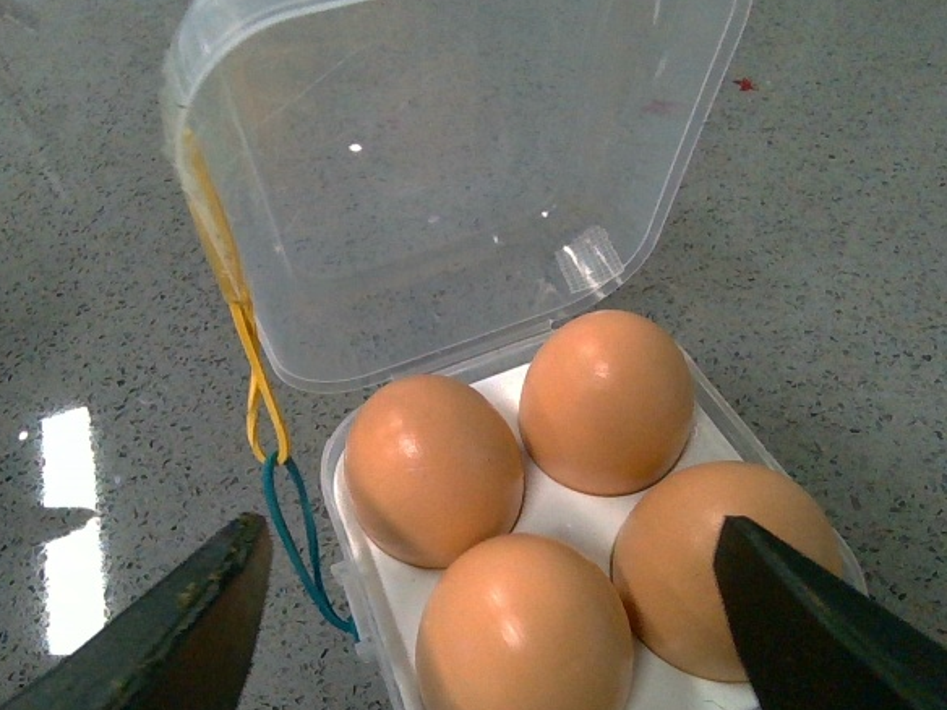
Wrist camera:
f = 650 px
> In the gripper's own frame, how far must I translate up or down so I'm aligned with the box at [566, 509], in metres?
Move 0.031 m down.
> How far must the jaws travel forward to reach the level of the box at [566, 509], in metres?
It's 0.042 m.
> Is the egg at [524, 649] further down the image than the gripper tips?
Yes.
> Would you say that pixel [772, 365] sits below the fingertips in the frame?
No.
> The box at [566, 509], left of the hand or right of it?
Right, judging by the image.
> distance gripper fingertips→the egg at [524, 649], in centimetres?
approx 2.4 cm
